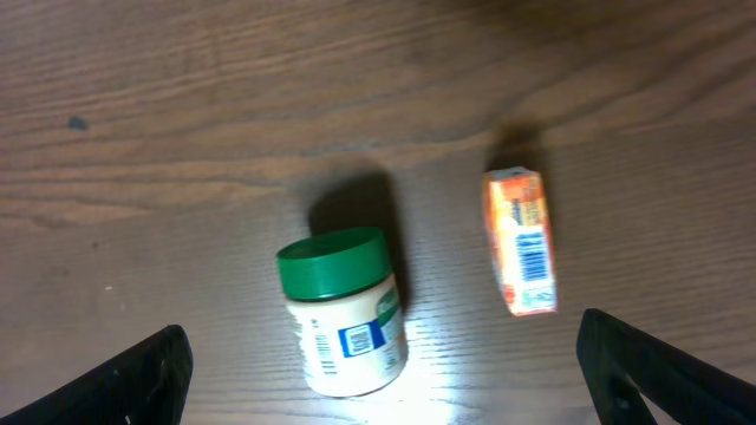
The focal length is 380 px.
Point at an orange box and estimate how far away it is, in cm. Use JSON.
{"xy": [515, 211], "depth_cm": 19.2}
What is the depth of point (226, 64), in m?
0.253
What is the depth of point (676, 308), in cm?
24.1
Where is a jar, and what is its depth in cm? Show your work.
Pixel: (334, 265)
Edges: (294, 325), (398, 300)
Span in pixels = √((398 − 294)² + (325 − 300)²) = 107 px
Physical span ≈ 6.0 cm
Depth = focal length × physical span / span in pixels = 380 × 6.0 / 107 = 21.3 cm
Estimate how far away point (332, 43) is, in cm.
24.2
